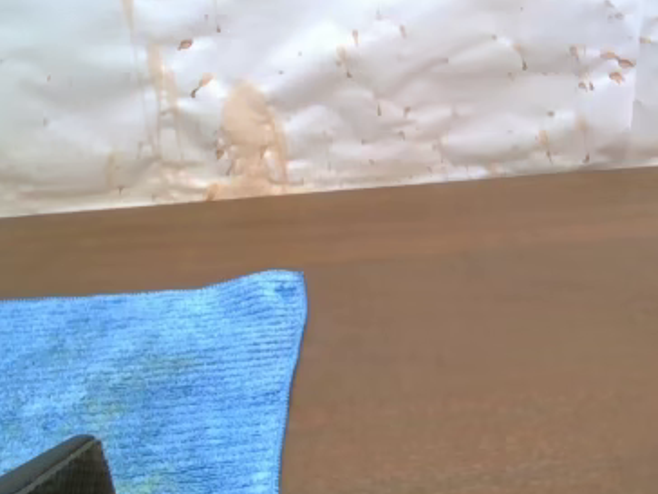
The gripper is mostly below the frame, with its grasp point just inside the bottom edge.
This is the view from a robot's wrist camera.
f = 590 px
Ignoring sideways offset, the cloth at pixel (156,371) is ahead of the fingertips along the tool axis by 9 inches.
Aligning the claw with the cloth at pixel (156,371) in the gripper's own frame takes 6 inches to the left and 6 inches down.
